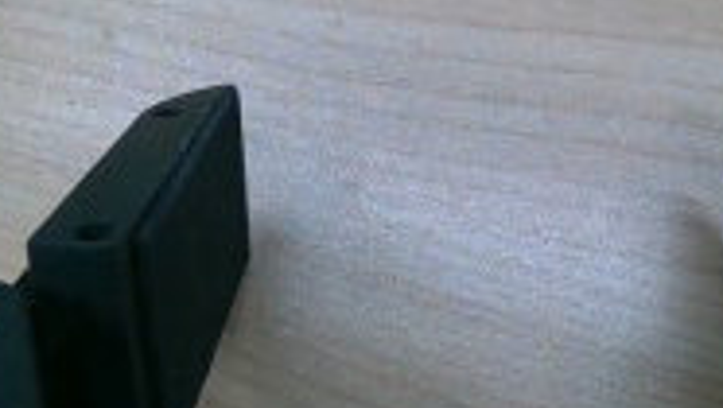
Operator: Is point (110, 355) farther from the camera than point (429, 99), or is it the other way around?
Robot: My answer is point (429, 99).
Operator: Is point (184, 386) farther from the camera than point (654, 231), or is it the other way around?
Robot: My answer is point (654, 231).
Operator: Is point (204, 406) farther from the camera than point (122, 165), or is it the other way around?
Robot: My answer is point (204, 406).
Operator: How much distance lies between point (429, 99) and point (184, 386), point to point?
Robot: 5.5cm
Operator: How far off is point (378, 180) from whoever took this picture?
Robot: Around 11.0cm.
Operator: Give an estimate of the distance between point (110, 355) and point (654, 231).
Robot: It comes to 6.8cm.
